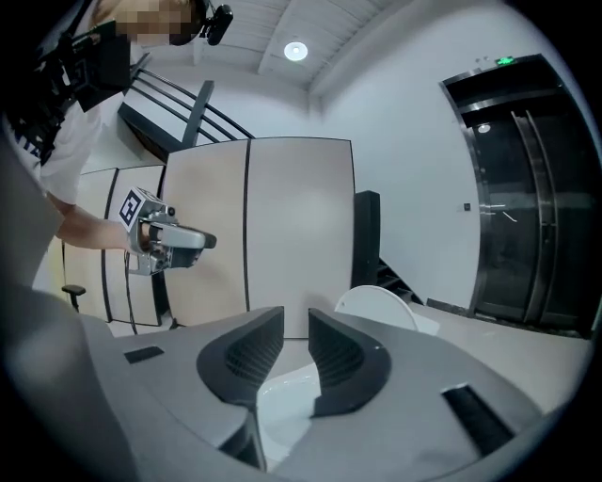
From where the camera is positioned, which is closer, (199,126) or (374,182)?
(199,126)

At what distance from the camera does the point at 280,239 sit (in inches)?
43.52

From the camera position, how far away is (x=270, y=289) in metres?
1.124

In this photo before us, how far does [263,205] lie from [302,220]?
32.8 cm

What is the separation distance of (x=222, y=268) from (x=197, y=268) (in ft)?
0.851

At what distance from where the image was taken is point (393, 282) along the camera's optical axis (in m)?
1.806

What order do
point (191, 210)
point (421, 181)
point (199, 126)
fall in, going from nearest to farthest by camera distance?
point (191, 210), point (199, 126), point (421, 181)

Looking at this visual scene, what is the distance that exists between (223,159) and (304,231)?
94.1 cm

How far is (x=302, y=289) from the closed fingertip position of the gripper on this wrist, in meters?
1.083

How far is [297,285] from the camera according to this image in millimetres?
1125

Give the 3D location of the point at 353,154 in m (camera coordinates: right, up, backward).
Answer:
(1.206, 1.789, -2.622)

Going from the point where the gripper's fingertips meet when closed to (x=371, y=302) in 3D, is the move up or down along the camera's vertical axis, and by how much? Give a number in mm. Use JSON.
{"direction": "down", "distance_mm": 158}

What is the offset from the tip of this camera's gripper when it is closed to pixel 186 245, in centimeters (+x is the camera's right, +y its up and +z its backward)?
(-15.8, 4.4, -7.7)

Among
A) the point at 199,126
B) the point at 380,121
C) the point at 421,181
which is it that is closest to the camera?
the point at 199,126

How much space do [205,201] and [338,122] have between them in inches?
144.42

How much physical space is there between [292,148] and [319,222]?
67.0 centimetres

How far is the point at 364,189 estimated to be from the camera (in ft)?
8.131

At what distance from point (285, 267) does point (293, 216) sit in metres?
0.416

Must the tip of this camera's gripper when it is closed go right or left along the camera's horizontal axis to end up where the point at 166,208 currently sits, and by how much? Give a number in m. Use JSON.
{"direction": "left", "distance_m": 0.248}

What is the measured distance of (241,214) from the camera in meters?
1.091

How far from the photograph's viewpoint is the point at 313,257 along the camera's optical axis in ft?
3.657

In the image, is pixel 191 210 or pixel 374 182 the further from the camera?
pixel 374 182

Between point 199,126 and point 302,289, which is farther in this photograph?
point 199,126

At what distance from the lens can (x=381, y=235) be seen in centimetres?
221.5

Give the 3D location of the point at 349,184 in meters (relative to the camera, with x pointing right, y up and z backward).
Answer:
(0.441, 0.459, -1.090)

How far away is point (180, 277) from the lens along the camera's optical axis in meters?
1.098

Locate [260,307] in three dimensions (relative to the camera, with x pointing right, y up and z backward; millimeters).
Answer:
(-309, -584, -1129)
